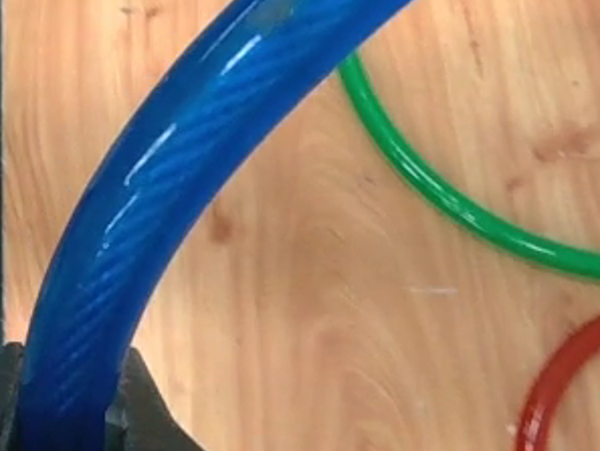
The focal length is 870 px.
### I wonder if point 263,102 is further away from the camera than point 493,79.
No

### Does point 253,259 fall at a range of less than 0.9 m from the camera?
Yes

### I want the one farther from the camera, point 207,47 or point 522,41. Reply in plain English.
Point 522,41 is more distant.

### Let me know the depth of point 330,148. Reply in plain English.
Estimated at 0.456 m.

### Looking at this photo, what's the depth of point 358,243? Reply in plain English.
Roughly 0.441 m from the viewpoint.

